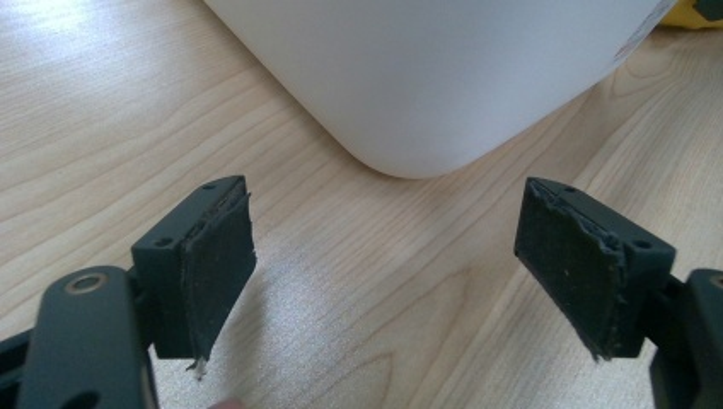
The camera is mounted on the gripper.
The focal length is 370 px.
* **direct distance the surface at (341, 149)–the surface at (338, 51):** 0.046 m
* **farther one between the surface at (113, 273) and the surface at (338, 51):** the surface at (338, 51)
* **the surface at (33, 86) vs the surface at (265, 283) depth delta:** 0.030 m
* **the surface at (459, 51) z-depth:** 0.090 m
